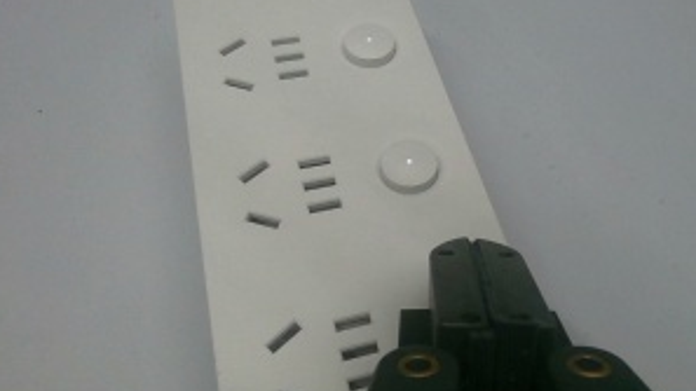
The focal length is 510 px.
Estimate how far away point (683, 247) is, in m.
0.16
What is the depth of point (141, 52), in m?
0.18
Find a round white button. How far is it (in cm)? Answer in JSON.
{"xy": [408, 165], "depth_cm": 12.5}
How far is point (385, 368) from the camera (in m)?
0.07
